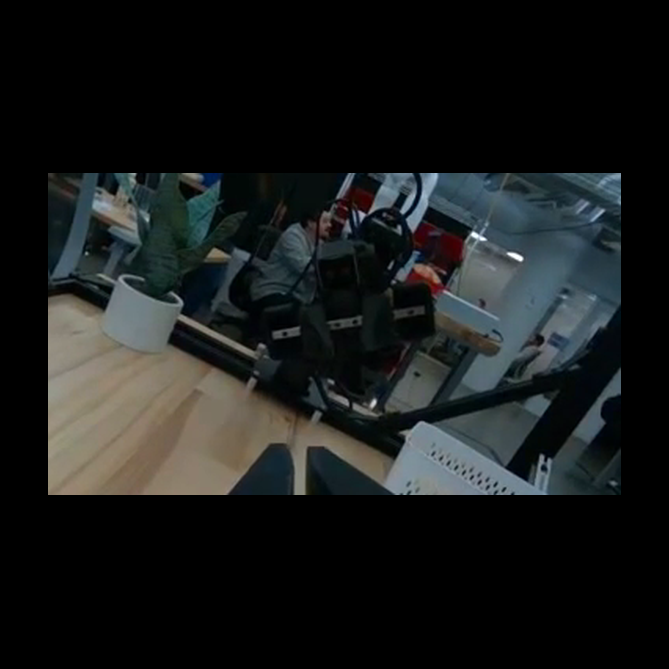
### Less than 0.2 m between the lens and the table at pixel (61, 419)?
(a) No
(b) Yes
(a) No

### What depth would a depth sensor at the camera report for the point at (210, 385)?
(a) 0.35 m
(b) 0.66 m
(b) 0.66 m

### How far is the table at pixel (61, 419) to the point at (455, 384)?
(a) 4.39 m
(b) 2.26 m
(b) 2.26 m

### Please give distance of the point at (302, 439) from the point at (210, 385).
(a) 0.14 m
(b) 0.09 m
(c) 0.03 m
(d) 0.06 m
(a) 0.14 m

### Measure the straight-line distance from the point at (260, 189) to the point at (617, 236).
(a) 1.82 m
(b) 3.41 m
(b) 3.41 m

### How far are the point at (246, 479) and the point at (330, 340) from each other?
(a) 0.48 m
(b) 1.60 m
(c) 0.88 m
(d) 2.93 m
(a) 0.48 m

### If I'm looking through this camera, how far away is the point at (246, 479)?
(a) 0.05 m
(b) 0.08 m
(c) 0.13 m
(b) 0.08 m

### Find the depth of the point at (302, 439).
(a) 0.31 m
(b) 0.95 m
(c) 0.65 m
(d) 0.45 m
(c) 0.65 m

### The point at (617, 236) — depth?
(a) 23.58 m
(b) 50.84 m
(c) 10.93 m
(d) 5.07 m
(d) 5.07 m

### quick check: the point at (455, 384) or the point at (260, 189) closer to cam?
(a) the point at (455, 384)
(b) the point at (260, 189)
(a) the point at (455, 384)

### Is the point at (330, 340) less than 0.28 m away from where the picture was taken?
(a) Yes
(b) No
(b) No

